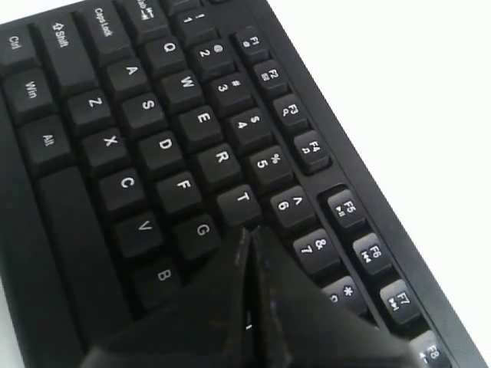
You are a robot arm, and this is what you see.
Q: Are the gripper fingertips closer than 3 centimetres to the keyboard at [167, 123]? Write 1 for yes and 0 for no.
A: 0
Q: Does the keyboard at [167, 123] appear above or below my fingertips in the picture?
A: above
